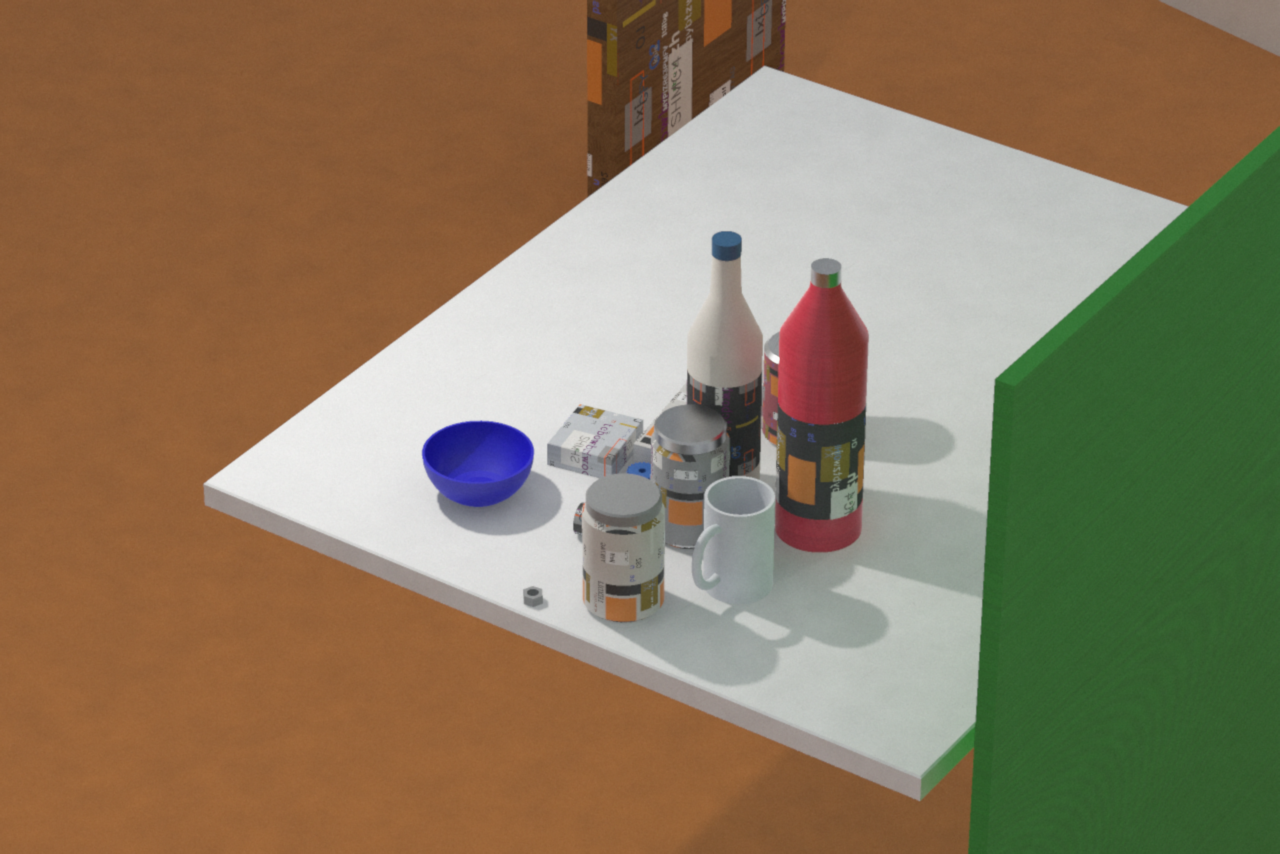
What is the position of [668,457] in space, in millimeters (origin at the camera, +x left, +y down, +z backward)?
(-28, 30, -4475)

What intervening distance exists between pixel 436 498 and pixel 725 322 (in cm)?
36.4

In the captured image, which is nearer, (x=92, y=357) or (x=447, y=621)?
(x=447, y=621)

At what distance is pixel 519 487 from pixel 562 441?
9.0cm

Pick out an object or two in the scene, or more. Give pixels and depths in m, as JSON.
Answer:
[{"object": "bottle", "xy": [728, 357], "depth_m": 4.488}]

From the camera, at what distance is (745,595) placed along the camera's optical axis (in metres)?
4.452

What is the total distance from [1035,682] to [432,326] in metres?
0.978

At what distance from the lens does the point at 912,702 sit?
4.326 meters

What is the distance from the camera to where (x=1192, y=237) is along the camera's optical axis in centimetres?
415.2

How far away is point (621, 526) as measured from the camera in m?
4.364

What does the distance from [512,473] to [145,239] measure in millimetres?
2261

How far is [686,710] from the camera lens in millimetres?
5819

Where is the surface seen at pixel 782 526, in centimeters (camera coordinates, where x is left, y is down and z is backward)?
(-14.3, 10.0, -453.8)

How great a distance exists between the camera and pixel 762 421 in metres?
4.697

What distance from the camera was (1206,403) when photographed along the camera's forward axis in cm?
431.4

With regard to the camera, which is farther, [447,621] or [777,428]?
[447,621]

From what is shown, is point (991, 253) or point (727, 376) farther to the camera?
point (991, 253)

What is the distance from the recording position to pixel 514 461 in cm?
462.9
